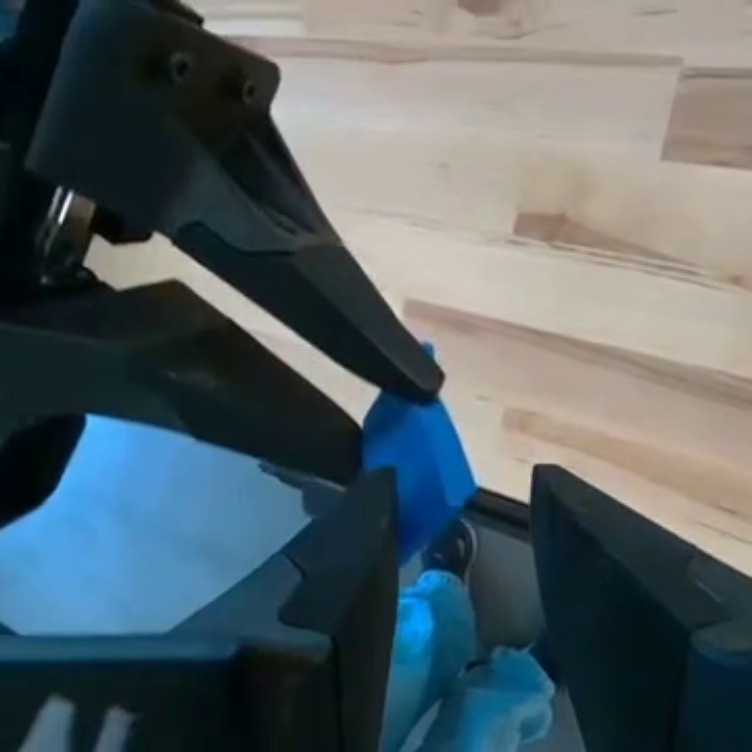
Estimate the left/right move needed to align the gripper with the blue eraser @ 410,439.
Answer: Left: 0.010 meters
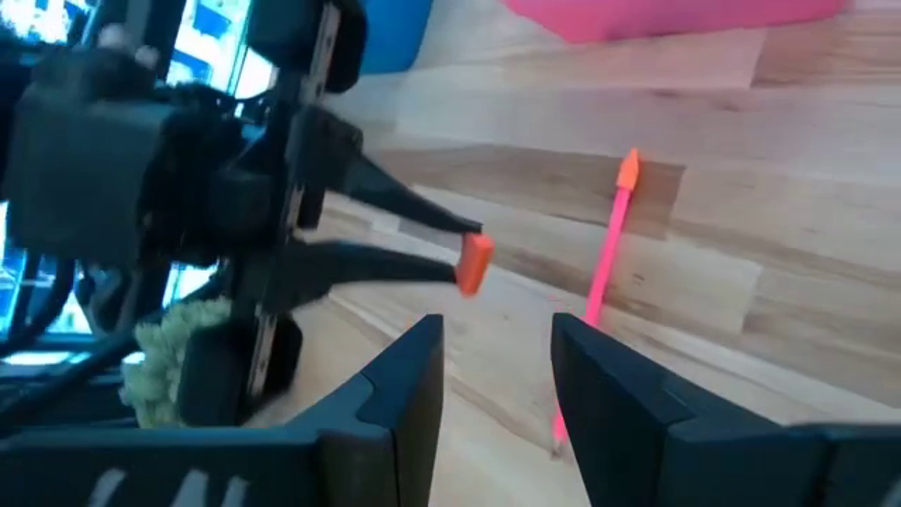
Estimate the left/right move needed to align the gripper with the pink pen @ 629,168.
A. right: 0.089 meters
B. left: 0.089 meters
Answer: A.
